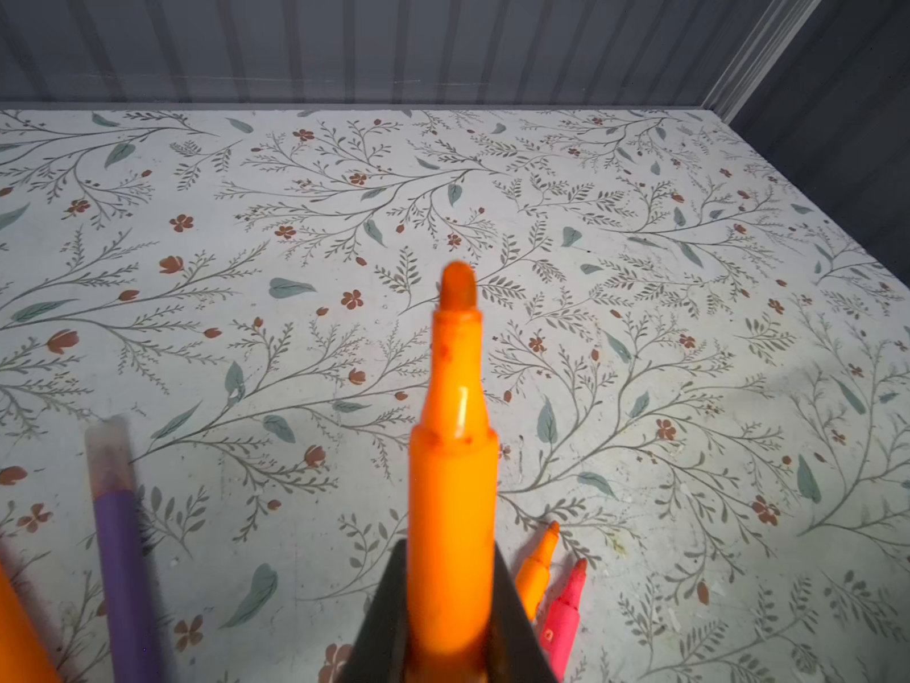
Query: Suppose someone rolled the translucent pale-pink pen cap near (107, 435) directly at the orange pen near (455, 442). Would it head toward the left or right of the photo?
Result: right
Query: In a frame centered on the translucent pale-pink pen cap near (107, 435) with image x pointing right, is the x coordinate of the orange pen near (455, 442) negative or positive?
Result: positive
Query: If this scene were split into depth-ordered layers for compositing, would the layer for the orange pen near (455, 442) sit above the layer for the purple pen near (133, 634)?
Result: yes
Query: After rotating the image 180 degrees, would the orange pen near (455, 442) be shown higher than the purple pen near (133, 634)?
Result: no
